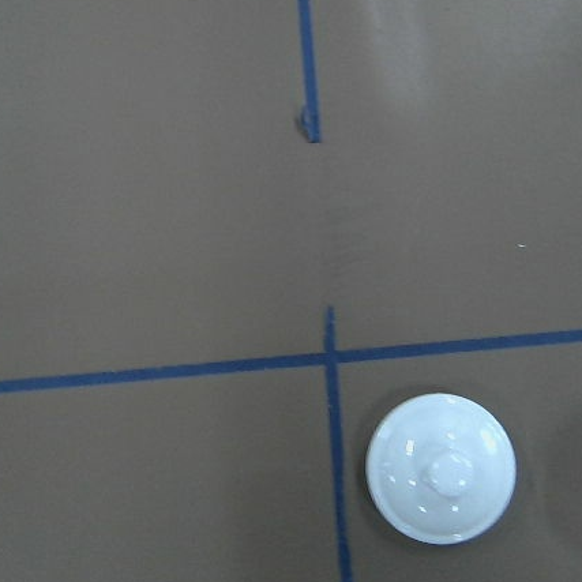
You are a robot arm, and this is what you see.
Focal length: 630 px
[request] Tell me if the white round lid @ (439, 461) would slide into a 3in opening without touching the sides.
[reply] no
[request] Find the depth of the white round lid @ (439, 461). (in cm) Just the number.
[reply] 45
